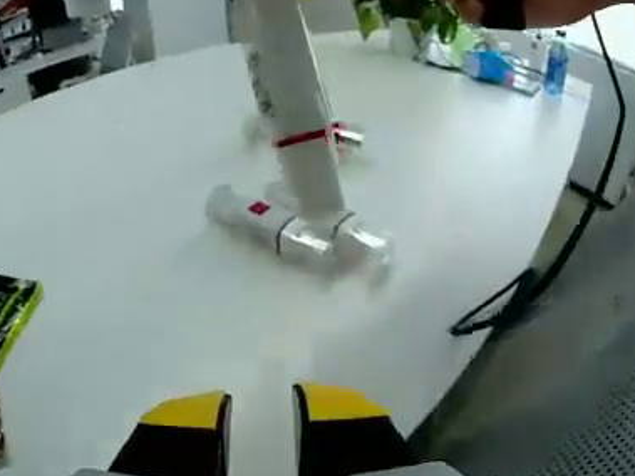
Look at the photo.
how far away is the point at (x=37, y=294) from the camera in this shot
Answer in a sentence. The camera is separated from the point at (x=37, y=294) by 21.9 cm.
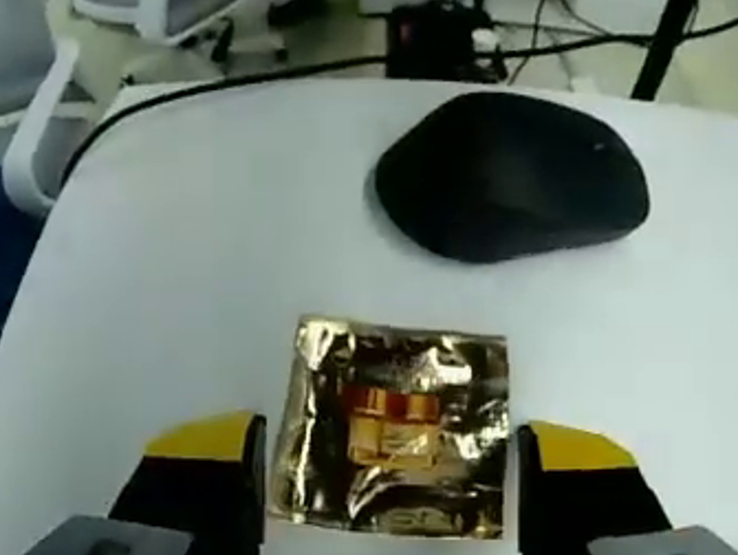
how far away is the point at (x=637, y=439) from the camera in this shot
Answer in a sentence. The camera is separated from the point at (x=637, y=439) by 12.0 cm.
